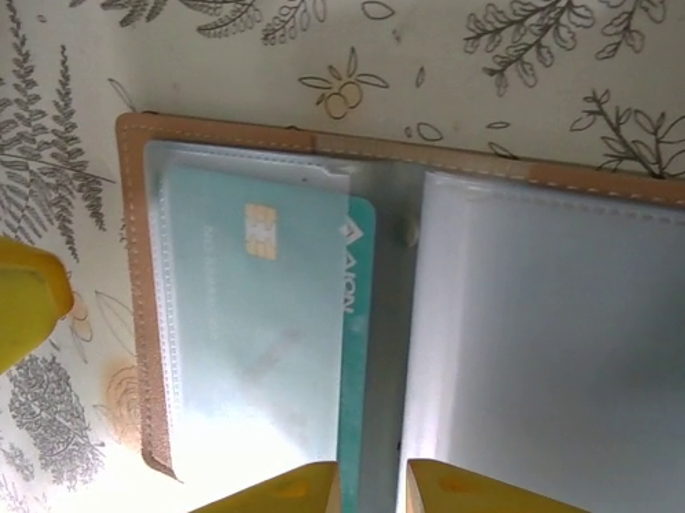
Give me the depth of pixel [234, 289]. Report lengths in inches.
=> 4.7 in
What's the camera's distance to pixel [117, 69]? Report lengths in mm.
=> 138 mm
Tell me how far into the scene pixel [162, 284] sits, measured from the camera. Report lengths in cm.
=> 13.5 cm
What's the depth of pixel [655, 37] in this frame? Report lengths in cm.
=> 7.7 cm
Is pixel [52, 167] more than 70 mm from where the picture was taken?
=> yes
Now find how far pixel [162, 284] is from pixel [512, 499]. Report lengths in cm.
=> 9.7 cm
